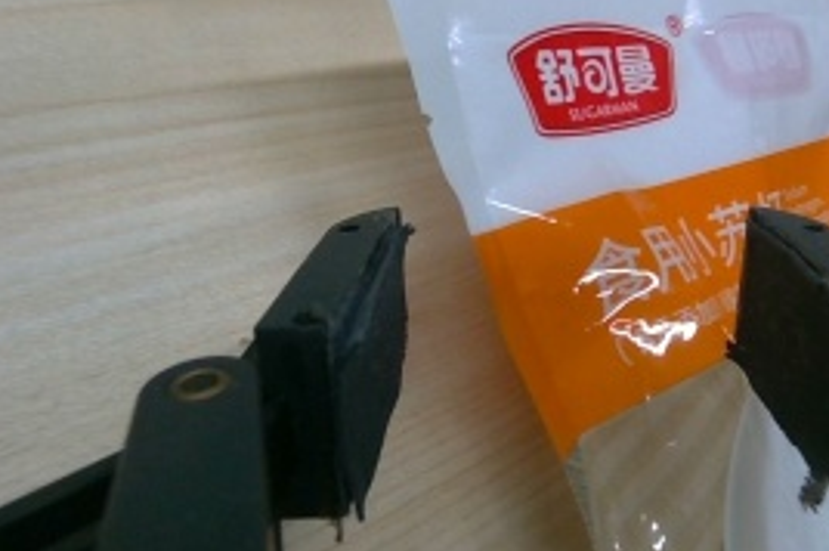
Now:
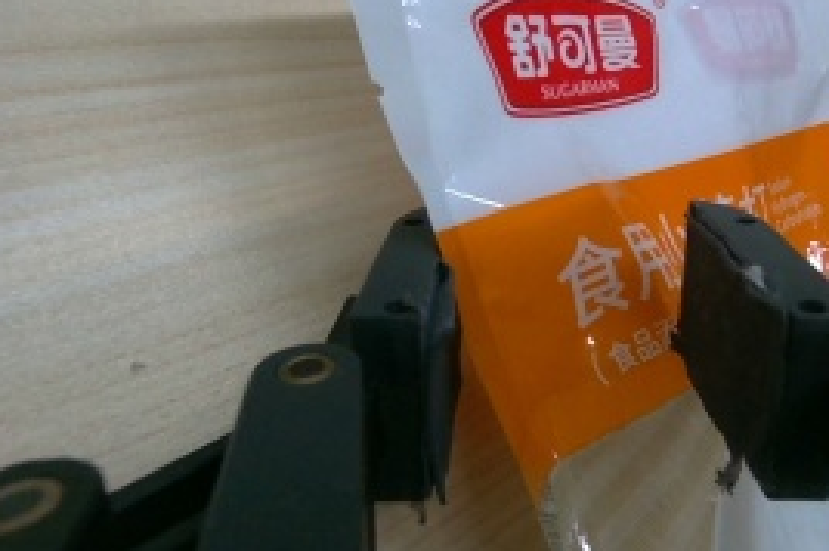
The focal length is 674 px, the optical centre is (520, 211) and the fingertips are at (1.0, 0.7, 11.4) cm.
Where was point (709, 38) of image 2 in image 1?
[723, 61]
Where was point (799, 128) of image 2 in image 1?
[815, 139]
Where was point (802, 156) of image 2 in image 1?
[819, 165]
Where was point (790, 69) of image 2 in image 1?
[804, 86]
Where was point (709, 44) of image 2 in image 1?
[723, 66]
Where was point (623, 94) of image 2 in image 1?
[644, 113]
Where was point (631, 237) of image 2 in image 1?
[650, 238]
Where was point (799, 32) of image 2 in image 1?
[812, 51]
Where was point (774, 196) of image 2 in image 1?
[790, 202]
